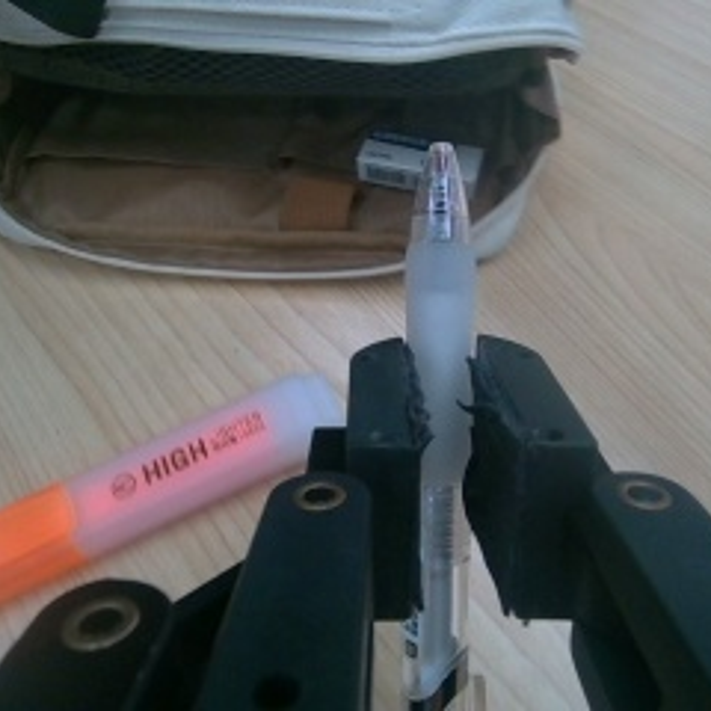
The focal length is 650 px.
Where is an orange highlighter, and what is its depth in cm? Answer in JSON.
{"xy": [128, 496], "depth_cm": 17.7}
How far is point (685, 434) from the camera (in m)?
0.188
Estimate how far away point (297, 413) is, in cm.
18.6
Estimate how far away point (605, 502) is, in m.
0.067
